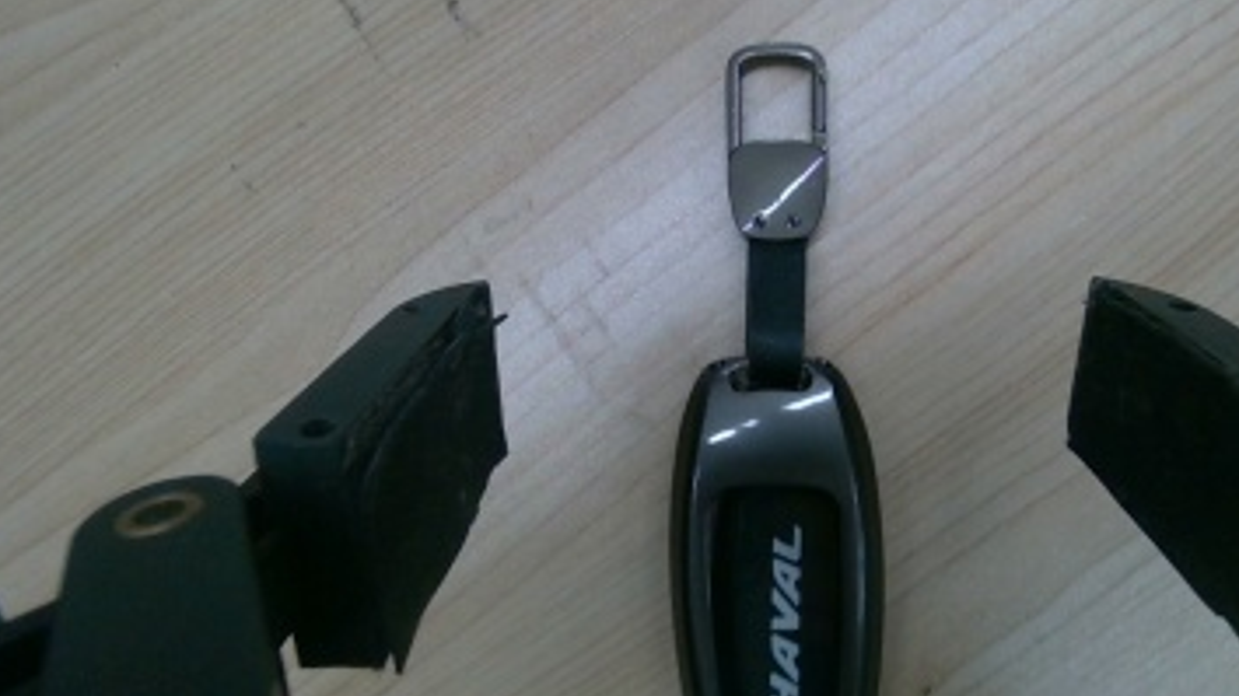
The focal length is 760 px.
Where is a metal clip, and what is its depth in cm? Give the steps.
Position in the image: (778, 166)
Opposite edges: (775, 43), (775, 239)
Apparent size = 239 − 43 = 196 px
Real size ≈ 4.3 cm
Depth = focal length × real size ÷ apparent size = 760 × 4.3 ÷ 196 = 16.7 cm
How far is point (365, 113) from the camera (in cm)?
17.4
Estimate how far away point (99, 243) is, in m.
0.177
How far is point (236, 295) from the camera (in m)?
0.174
